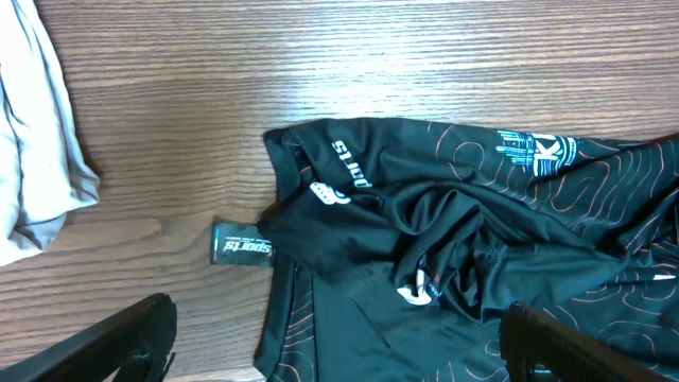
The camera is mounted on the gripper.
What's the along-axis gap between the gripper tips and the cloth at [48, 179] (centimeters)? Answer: 10.1 cm
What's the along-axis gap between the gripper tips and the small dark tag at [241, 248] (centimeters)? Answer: 13.2 cm
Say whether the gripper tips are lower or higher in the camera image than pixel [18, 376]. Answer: Higher
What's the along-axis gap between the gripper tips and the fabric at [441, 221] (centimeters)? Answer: 14.5 cm
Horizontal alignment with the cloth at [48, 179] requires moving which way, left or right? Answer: Left
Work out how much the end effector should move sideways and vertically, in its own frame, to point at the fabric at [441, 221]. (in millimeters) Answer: 74 mm to the right, 57 mm down
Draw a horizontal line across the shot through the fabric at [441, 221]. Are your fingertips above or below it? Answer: Below
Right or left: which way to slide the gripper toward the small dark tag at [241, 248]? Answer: Left
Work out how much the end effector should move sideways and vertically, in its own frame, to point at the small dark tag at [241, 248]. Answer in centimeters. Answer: 7.0 cm to the left, 7.2 cm down
